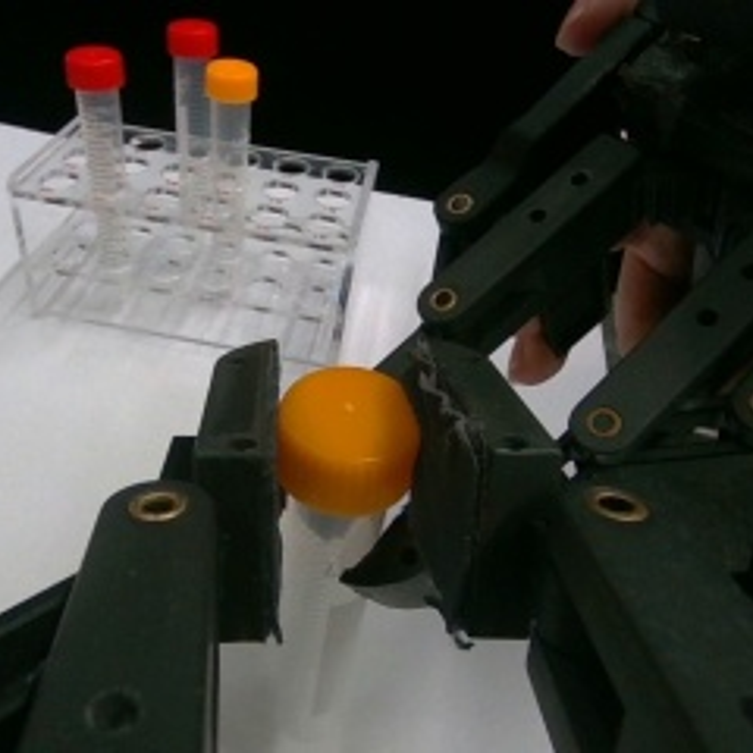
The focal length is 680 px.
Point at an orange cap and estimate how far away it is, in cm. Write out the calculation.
Position in the image: (349, 431)
Endpoints: (348, 368), (348, 516)
Size in the image = 516 − 368 = 148 px
Real size ≈ 2.0 cm
Depth = focal length × real size ÷ size in the image = 680 × 2.0 ÷ 148 = 9.2 cm
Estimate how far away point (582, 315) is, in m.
0.15
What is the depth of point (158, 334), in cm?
33.3
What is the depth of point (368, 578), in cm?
11.4
